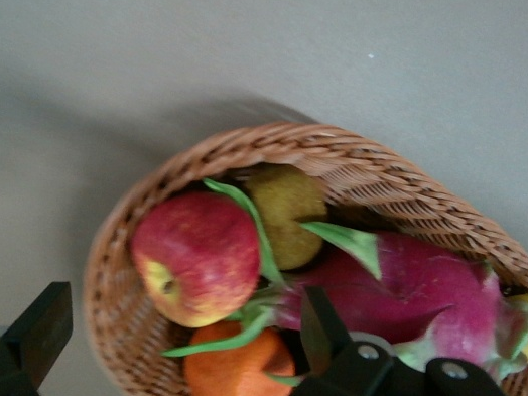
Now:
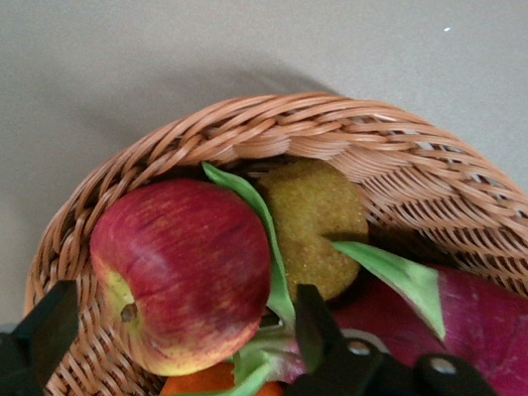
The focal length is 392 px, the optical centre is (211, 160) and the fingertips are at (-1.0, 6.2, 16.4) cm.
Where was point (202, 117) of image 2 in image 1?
[201, 148]
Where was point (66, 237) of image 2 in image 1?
[110, 242]
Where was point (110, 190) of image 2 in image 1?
[142, 206]
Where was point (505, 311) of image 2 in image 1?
[419, 256]
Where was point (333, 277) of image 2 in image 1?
[304, 248]
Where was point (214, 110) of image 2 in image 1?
[209, 143]
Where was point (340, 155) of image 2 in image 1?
[300, 160]
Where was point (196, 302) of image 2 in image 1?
[213, 273]
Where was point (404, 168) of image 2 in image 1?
[346, 166]
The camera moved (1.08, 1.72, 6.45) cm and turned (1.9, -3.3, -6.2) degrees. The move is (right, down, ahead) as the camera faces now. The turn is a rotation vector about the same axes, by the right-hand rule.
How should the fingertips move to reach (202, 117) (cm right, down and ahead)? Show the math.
In image 1: (201, 148)
Lens distortion: small
Without the rotation = (201, 148) rotated by (-1.9, 3.3, 6.2) degrees = (224, 161)
Shift in y = 161 − 117 = 44 px
Pixels from centre = 161 − 160 = 1 px
Depth = (focal length × move down − pixels from centre × move ahead) / shift = (392 × 1.72 − 1 × 6.45) / 44 = (674.24 − 6.45) / 44 = 667.79 / 44 = 15.2 cm
Right of the camera = (x − centre x) × depth / focal length = (202 − 211) × 15.2 / 392 = -0.3 cm
Down from the camera = (y − centre y) × depth / focal length = (117 − 160) × 15.2 / 392 = -1.7 cm
From the fingertips = (right, down, depth) − fingertips = (-0.3, -1.7, 15.2) − (-1.0, 6.2, 16.4) = (0.7, -7.9, -1.2) cm
Would closing now pinch that exact spot? no
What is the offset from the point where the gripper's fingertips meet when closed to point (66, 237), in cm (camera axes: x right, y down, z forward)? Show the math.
In image 1: (110, 242)
Lens distortion: small
Without the rotation = (110, 242) rotated by (-1.9, 3.3, 6.2) degrees = (124, 244)
Shift in x = 124 − 66 = 58 px
Pixels from centre = 124 − 211 = -87 px
Depth = (focal length × move right − pixels from centre × move ahead) / shift = (392 × 1.08 − (-87) × 6.45) / 58 = (423.36 − (-561.15)) / 58 = 984.51 / 58 = 17.0 cm
Right of the camera = (x − centre x) × depth / focal length = (66 − 211) × 17.0 / 392 = -6.3 cm
Down from the camera = (y − centre y) × depth / focal length = (237 − 160) × 17.0 / 392 = 3.3 cm
From the fingertips = (right, down, depth) − fingertips = (-6.3, 3.3, 17.0) − (-1.0, 6.2, 16.4) = (-5.3, -2.9, 0.6) cm
Would closing now pinch that exact spot? no
